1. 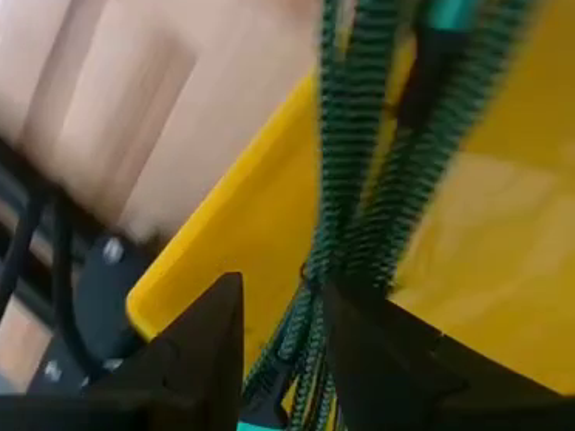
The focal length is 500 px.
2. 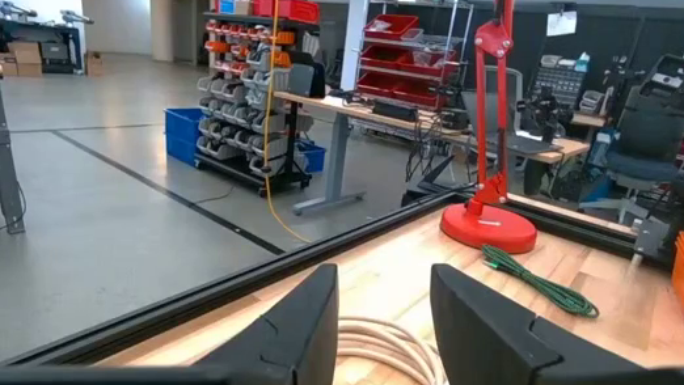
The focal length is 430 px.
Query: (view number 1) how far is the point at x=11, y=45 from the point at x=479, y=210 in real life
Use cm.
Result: The distance is about 21.4cm.
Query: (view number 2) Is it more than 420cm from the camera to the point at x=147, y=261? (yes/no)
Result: no
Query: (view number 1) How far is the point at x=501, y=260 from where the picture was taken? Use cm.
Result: The depth is 17.8cm.
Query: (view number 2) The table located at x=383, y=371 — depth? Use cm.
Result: About 35.1cm.
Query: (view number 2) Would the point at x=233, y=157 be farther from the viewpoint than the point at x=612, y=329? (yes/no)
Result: yes
